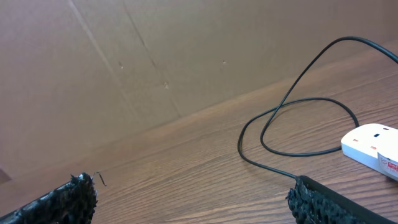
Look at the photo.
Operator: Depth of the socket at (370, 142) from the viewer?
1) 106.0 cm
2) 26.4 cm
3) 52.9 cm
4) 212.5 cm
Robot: 2) 26.4 cm
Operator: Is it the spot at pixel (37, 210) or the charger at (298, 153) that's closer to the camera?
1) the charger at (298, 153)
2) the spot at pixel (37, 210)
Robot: 2) the spot at pixel (37, 210)
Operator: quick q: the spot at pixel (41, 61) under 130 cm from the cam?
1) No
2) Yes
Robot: 2) Yes
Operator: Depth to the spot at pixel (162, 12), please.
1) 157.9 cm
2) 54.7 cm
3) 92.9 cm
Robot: 2) 54.7 cm
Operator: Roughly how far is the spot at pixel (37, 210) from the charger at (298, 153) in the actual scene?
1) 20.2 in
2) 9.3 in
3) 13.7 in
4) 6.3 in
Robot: 3) 13.7 in
